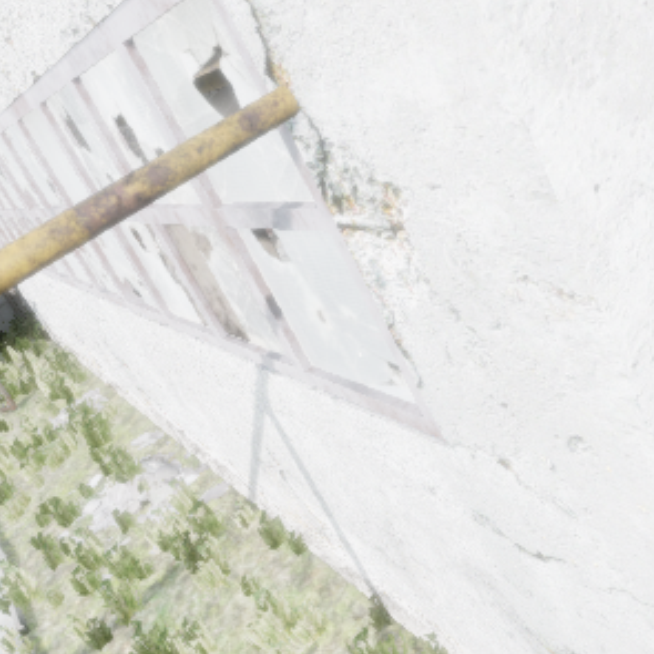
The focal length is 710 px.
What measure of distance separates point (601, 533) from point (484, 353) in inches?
32.5

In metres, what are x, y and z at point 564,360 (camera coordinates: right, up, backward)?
(0.76, -0.09, -2.37)

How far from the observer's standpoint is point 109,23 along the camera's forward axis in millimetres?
3609

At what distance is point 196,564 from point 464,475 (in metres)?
5.07

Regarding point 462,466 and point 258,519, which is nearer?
point 462,466

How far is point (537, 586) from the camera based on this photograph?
12.0 ft

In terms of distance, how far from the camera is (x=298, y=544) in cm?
759

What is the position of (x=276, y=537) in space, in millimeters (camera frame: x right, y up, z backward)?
(-556, -2146, -7851)

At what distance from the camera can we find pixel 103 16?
3529mm

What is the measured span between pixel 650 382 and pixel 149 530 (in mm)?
7474

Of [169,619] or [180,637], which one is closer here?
[180,637]

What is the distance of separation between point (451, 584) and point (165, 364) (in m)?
4.35

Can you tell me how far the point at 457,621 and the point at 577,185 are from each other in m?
3.85

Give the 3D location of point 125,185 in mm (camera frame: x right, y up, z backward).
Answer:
(-688, 488, -2337)

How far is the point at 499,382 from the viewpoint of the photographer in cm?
276

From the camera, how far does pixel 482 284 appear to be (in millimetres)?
2450

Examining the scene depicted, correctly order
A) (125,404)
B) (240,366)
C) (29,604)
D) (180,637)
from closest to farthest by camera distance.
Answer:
(240,366)
(180,637)
(29,604)
(125,404)

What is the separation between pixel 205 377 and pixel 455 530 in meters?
3.33

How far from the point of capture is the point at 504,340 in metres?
2.56

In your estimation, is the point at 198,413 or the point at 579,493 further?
the point at 198,413

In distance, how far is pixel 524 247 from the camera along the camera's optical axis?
7.09 feet

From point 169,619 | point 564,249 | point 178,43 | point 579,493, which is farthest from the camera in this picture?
point 178,43

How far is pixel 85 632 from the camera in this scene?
7.79 meters
